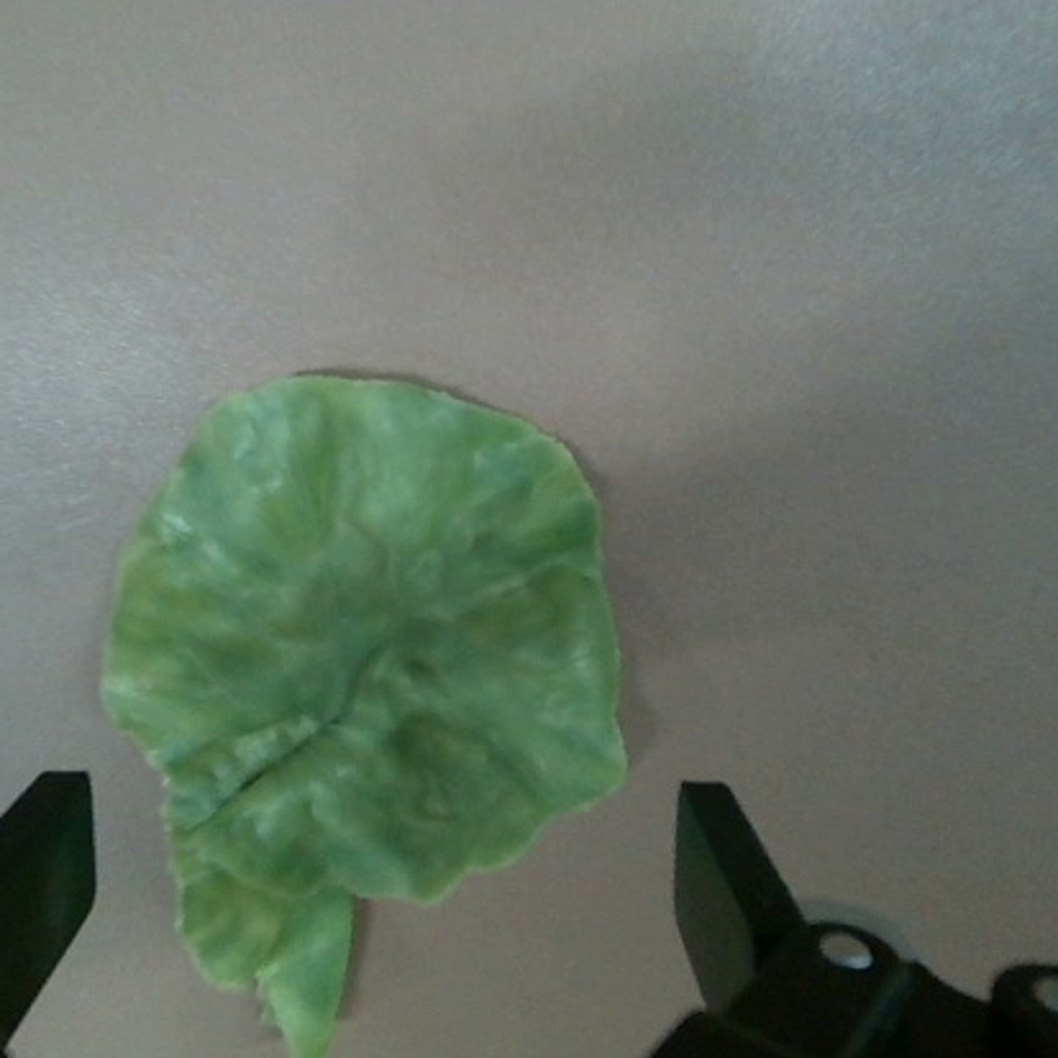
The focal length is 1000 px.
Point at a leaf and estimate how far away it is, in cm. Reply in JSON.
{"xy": [365, 649], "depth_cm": 20.8}
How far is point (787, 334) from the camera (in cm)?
20.0
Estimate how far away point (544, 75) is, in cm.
19.2
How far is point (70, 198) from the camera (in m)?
0.20
